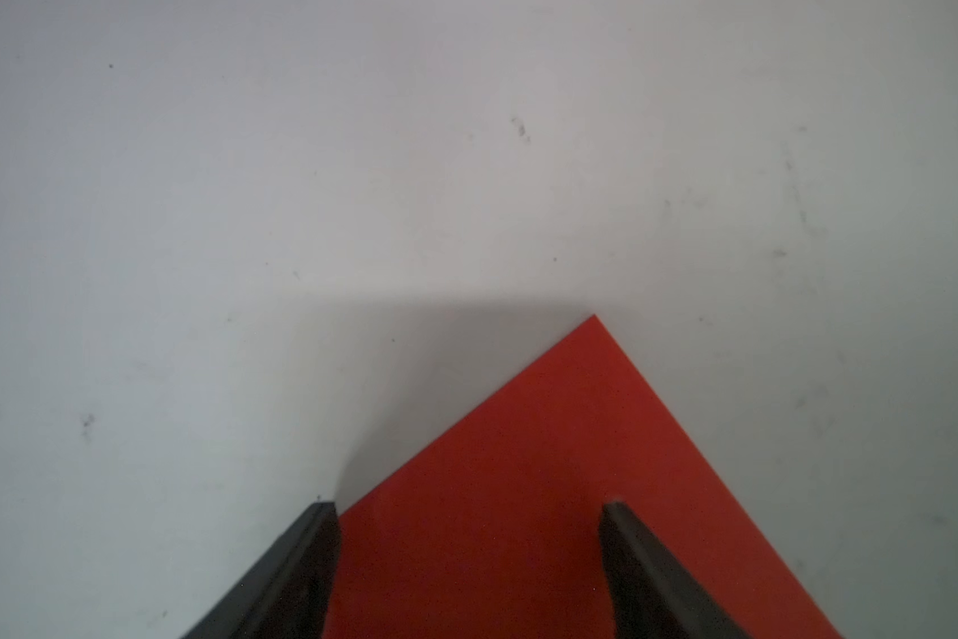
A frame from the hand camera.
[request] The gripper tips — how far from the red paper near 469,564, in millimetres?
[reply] 9 mm
